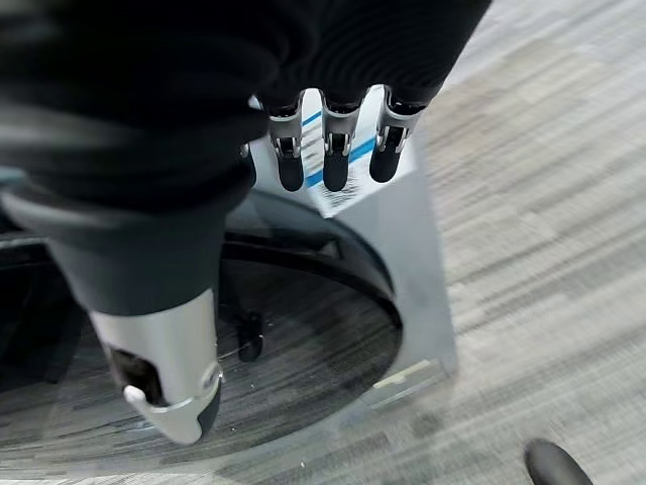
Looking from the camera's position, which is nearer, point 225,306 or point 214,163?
point 214,163

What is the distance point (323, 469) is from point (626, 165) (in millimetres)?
883

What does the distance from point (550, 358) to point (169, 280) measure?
68.0cm

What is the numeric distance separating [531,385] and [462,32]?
2.124 ft

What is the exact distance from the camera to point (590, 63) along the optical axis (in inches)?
32.89

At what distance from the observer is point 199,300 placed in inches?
3.03

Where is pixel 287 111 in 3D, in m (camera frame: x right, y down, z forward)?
(-0.008, -0.056, 0.123)

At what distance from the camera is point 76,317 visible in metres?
0.21

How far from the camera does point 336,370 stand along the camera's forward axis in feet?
1.21

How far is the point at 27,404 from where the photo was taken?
275 mm

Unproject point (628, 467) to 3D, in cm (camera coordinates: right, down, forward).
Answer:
(46.9, 30.7, 44.8)

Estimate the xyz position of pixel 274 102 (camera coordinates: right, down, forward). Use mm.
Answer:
(-11, -52, 108)

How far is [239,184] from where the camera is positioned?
0.06 meters

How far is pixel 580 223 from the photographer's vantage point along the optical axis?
63.5 cm

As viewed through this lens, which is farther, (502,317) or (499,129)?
(499,129)

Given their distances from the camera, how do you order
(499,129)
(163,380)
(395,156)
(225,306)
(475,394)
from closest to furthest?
(163,380) → (395,156) → (225,306) → (475,394) → (499,129)

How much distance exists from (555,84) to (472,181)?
38.0 centimetres

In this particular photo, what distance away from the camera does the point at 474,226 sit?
2.350ft

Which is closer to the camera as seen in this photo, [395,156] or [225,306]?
[395,156]

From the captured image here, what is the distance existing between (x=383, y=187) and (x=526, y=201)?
665 mm

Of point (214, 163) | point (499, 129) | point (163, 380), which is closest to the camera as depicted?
point (214, 163)

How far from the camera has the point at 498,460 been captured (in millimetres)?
516

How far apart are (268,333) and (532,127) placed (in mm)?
882
